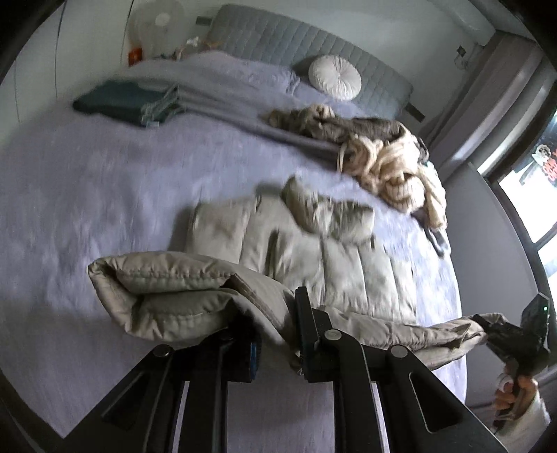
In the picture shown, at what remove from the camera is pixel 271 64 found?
109.7 cm

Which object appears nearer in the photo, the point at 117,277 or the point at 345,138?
the point at 117,277

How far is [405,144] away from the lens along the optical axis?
631 mm

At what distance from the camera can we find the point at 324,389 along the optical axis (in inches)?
10.41

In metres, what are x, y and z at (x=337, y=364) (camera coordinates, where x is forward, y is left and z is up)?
(0.064, -0.020, -0.044)

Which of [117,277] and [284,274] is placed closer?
[117,277]

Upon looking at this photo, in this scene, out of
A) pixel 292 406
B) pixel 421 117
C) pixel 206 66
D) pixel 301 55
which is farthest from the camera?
pixel 421 117

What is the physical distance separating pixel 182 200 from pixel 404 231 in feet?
2.169

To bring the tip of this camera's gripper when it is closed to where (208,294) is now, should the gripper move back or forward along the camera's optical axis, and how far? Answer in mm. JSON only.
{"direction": "back", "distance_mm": 36}

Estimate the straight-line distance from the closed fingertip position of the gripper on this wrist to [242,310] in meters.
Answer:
0.043

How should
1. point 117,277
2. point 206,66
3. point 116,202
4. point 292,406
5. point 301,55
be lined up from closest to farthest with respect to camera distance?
point 117,277 < point 292,406 < point 116,202 < point 206,66 < point 301,55

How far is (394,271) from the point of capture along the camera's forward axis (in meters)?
0.466

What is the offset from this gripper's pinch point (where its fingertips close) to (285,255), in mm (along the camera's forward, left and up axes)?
(246, -9, 4)

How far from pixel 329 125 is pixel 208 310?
2.128 ft

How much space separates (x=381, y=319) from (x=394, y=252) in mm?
253

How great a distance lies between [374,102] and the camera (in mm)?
1263

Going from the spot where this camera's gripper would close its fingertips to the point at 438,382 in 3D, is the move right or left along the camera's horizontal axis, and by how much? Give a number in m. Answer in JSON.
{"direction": "right", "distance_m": 0.052}

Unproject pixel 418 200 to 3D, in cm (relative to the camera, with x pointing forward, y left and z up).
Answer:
(67.2, -51.3, 13.7)

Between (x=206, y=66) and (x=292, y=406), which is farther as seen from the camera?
(x=206, y=66)

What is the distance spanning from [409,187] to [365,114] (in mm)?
933

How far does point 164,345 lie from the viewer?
0.221 ft

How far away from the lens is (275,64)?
1.100m

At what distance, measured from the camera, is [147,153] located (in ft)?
1.345

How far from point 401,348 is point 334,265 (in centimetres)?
33.5

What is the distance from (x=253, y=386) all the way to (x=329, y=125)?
0.672 meters

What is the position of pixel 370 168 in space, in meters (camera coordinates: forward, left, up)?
(0.655, -0.304, 0.233)

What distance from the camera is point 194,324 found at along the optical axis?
0.092 m
